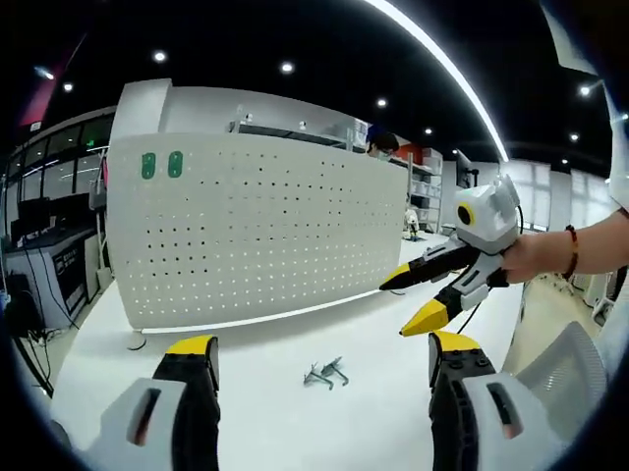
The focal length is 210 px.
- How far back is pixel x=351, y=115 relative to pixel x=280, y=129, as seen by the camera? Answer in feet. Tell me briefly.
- Close to 3.6 feet.
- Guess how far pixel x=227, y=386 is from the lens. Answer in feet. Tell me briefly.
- Roughly 0.7 feet from the viewpoint.
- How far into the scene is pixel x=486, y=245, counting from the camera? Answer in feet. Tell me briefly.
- It's roughly 0.5 feet from the lens.
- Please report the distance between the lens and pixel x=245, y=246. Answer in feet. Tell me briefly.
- Depth: 1.2 feet.
